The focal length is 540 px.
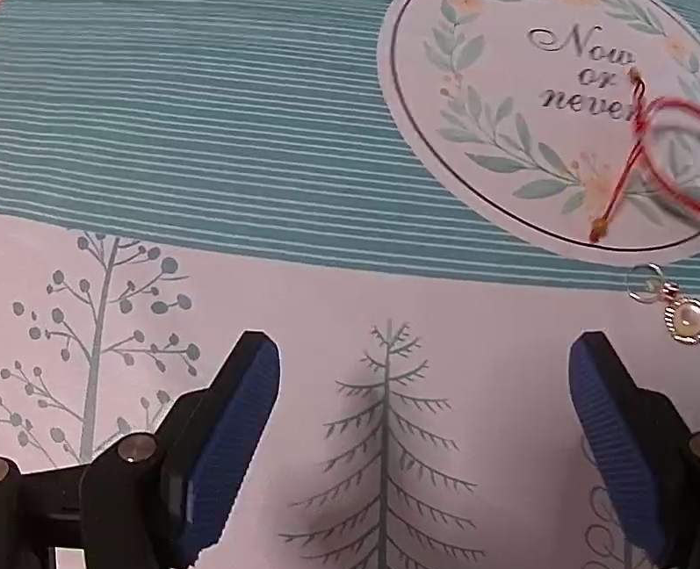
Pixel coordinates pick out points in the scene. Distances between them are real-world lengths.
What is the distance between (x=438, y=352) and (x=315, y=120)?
0.106 meters

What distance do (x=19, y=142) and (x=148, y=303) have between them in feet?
0.347

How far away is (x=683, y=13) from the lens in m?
0.257

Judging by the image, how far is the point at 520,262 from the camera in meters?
0.195

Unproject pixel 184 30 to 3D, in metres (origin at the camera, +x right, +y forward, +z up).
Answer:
(-0.084, 0.232, 0.118)

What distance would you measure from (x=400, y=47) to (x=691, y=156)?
0.151 m

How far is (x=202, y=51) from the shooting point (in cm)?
22.7

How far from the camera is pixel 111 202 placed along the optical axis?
0.652 ft

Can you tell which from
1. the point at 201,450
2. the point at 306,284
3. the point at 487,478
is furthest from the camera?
the point at 306,284

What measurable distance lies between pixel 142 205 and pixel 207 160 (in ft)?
0.105

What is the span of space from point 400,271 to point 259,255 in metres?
0.051

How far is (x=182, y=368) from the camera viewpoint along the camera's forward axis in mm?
178

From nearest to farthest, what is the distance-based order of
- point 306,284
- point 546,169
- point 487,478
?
point 487,478, point 306,284, point 546,169

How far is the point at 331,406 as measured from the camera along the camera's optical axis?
175 millimetres

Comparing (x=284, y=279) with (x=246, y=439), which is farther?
(x=284, y=279)

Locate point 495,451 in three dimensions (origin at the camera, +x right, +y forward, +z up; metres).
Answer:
(0.046, 0.170, -0.057)

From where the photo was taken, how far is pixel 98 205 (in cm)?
19.8

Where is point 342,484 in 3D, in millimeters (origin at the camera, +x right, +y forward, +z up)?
(-4, 166, -65)

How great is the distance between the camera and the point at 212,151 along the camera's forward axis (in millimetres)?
208

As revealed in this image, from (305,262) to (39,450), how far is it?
0.399 ft

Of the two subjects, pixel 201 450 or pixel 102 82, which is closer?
pixel 201 450

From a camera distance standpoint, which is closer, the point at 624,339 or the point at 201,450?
the point at 201,450

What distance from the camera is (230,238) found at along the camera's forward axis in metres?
0.195
